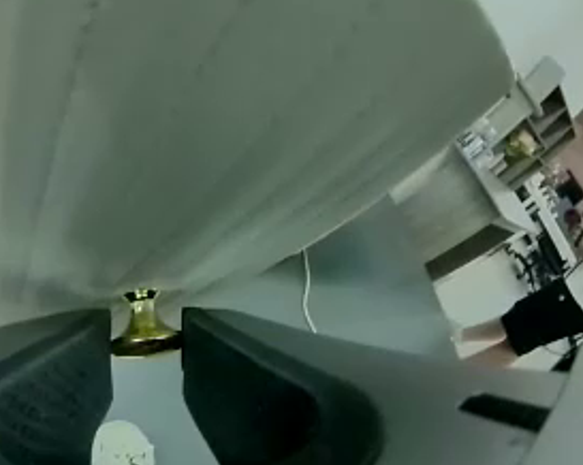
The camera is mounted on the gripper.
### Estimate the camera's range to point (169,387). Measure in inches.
26.3 inches

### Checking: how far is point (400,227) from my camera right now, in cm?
185.3 centimeters

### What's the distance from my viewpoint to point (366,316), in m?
1.284 meters

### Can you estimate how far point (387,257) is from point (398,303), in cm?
21.5 centimeters

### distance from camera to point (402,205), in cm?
195.6 centimeters

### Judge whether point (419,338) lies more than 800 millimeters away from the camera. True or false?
true

